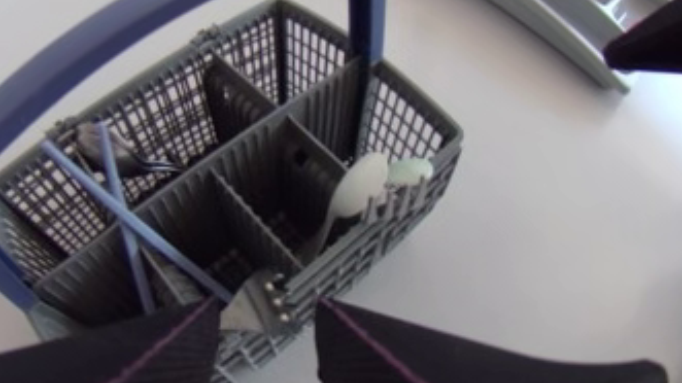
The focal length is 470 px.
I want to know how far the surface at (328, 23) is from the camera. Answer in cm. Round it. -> 26 centimeters
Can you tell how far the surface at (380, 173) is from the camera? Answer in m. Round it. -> 0.20 meters
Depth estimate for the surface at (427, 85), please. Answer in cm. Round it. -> 41 centimeters
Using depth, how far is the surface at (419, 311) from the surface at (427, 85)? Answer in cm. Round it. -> 20 centimeters
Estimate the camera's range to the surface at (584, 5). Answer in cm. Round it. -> 45 centimeters
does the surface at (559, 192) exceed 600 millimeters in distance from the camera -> no
